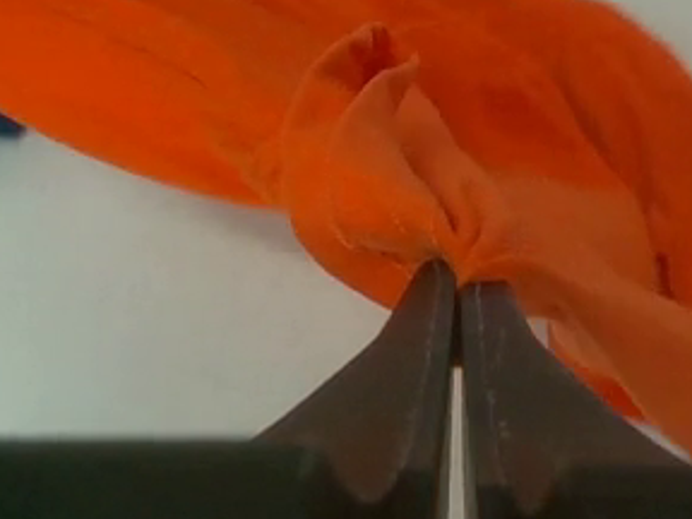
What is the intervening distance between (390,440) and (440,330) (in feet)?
0.107

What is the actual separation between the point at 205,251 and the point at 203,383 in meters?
0.080

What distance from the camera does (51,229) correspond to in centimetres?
61.1

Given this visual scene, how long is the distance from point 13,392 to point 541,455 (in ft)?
1.775

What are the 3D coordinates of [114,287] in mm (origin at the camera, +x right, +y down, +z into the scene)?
(-135, 14, 577)

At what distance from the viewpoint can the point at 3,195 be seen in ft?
2.083

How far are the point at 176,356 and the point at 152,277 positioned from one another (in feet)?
0.178

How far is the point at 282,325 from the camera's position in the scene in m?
0.526

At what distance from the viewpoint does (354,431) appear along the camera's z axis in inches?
3.26

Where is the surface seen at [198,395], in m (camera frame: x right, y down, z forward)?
(-0.078, 0.072, 0.529)

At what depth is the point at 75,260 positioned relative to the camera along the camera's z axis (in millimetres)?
594

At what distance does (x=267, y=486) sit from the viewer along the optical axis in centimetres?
3.3

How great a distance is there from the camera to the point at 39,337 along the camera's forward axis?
0.581 meters

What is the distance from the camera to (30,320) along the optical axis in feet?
1.932

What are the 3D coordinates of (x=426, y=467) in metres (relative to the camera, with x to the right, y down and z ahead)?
(0.007, 0.016, 0.075)

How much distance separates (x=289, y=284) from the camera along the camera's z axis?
534 millimetres
